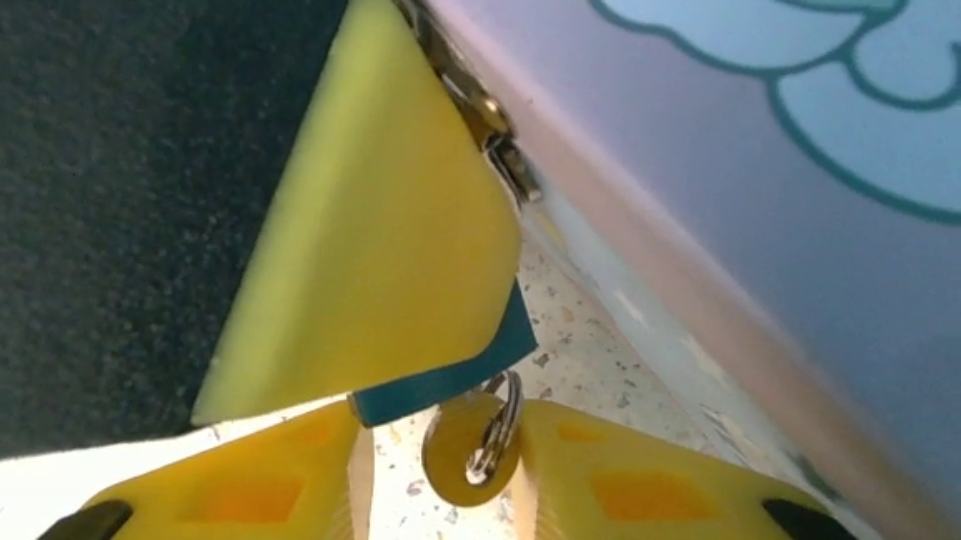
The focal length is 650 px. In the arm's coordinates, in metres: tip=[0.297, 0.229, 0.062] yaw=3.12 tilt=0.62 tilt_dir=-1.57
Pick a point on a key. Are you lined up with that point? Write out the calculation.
Key: at (465, 454)
Where the gripper would land if lowered vertically: (440, 432)
Gap right in the image ~ 0.004 m
Gap up in the image ~ 0.000 m
Image right, in the arm's axes = (cos(yaw), sin(yaw)) = (cos(3.12), sin(3.12)) = (-1.000, 0.022)
Image up, in the arm's axes = (-sin(yaw), cos(yaw)) = (-0.022, -1.000)
Move = gap right * image right + gap up * image up = 0.004 * (-1.000, 0.022) + 0.000 * (-0.022, -1.000) = (-0.004, 0.000) m
Target = tip + move = (0.297, 0.229) + (-0.004, 0.000) = (0.293, 0.229) m
Distance to move = sqrt((-0.004)**2 + 0.000**2) = 0.004 m
Lined up (within 0.02 m)? 0.004 < 0.02, so yes
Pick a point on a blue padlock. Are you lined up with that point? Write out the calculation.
Blue padlock: at (445, 387)
Where the gripper would land if lowered vertically: (440, 432)
Gap right in the image ~ 0.002 m
Gap up in the image ~ 0.009 m
Image right, in the arm's axes = (cos(yaw), sin(yaw)) = (cos(3.12), sin(3.12)) = (-1.000, 0.022)
Image up, in the arm's axes = (-sin(yaw), cos(yaw)) = (-0.022, -1.000)
Move = gap right * image right + gap up * image up = 0.002 * (-1.000, 0.022) + 0.009 * (-0.022, -1.000) = (-0.002, -0.009) m
Target = tip + move = (0.297, 0.229) + (-0.002, -0.009) = (0.295, 0.220) m
Distance to move = sqrt((-0.002)**2 + (-0.009)**2) = 0.009 m
Lined up (within 0.02 m)? 0.009 < 0.02, so yes
